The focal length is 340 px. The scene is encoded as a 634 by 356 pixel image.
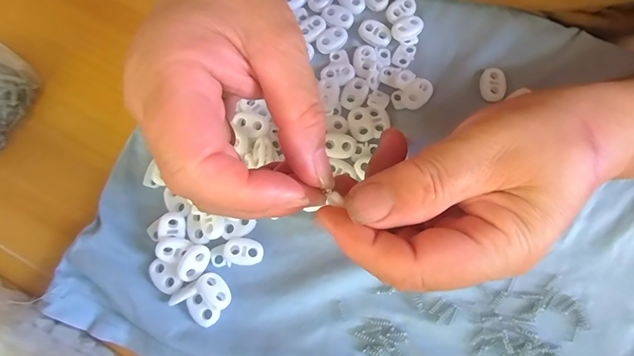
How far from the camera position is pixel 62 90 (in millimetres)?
238

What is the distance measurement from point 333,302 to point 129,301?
0.114 meters

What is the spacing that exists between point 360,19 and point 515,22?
10.4 cm

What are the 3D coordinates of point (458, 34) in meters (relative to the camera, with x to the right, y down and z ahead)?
(0.096, -0.098, 0.231)

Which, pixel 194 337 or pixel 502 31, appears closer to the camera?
pixel 194 337

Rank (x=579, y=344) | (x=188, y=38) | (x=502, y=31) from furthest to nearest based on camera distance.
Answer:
1. (x=502, y=31)
2. (x=579, y=344)
3. (x=188, y=38)

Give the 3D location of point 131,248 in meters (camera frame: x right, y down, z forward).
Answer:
(-0.110, 0.042, 0.202)

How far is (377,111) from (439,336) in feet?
0.447

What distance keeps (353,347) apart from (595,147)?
5.82 inches

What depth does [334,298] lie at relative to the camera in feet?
0.642

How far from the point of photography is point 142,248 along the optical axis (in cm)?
20.4

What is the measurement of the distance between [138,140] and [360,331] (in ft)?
0.588

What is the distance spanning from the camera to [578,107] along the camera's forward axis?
130 millimetres

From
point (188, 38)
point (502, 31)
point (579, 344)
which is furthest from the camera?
point (502, 31)

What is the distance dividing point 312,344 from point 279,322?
0.073ft

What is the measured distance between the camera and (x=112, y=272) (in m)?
0.193

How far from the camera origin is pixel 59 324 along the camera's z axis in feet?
0.617

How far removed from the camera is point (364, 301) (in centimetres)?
19.5

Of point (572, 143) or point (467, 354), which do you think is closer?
point (572, 143)

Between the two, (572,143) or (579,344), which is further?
(579,344)

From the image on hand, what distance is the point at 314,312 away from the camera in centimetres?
19.5

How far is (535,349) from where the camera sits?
18.4cm

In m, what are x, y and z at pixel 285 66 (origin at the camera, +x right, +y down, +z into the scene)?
(-0.011, -0.041, 0.125)
